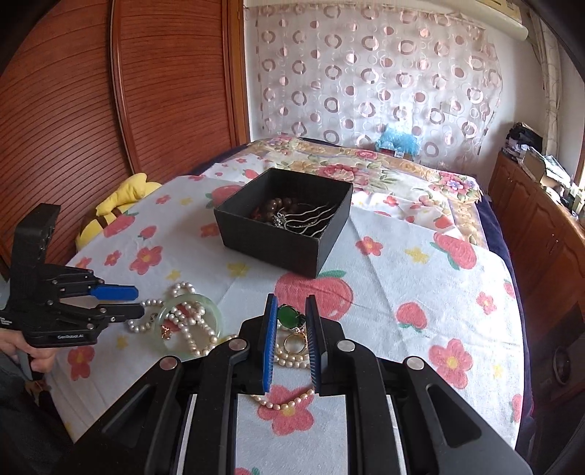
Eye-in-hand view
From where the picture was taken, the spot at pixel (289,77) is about 167.7 cm away.
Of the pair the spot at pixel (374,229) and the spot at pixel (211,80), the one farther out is the spot at pixel (211,80).
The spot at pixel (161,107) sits 74.4 cm from the camera.
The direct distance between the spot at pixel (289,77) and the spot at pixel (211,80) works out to 108.5 cm.
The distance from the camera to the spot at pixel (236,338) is 8.0 cm.
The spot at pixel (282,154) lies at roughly 122.5 cm from the camera.
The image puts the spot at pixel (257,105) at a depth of 197.9 cm.
